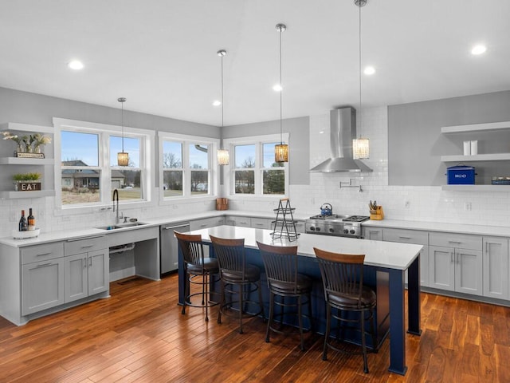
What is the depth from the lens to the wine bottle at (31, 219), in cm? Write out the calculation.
Edge pixels: (30, 207), (30, 230)
True size across the view ≈ 26.3 cm
Size in the image = 230 − 207 = 23 px
Focal length ≈ 350 px
Distance = focal length × true size ÷ size in the image = 350 × 26.3 ÷ 23 = 400.2 cm
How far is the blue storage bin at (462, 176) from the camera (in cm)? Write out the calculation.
Edge pixels: (446, 175), (475, 174)
True size across the view ≈ 40.0 cm
Size in the image = √((475 − 446)² + (175 − 174)²) = 29 px
Distance = focal length × true size ÷ size in the image = 350 × 40.0 ÷ 29 = 482.8 cm
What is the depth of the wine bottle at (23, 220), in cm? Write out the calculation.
Edge pixels: (22, 209), (22, 231)
True size across the view ≈ 25.4 cm
Size in the image = 231 − 209 = 22 px
Distance = focal length × true size ÷ size in the image = 350 × 25.4 ÷ 22 = 404.1 cm
